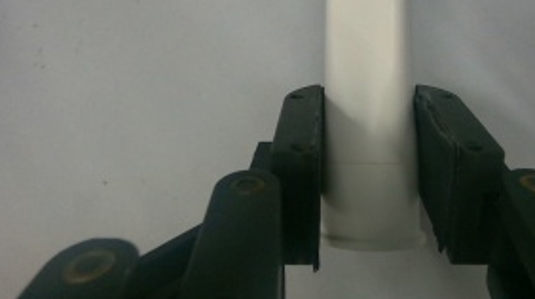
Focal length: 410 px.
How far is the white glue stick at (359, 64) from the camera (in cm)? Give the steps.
Real size ~ 1.8 cm
Opposite edges: (325, 67), (408, 62)
Size in pixels = sqrt((408 - 325)**2 + (67 - 62)**2) = 83 px
Depth = focal length * real size / size in pixels = 410 * 1.8 / 83 = 8.9 cm
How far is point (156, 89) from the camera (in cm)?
13.4
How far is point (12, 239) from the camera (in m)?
0.144
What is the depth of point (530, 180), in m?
0.068
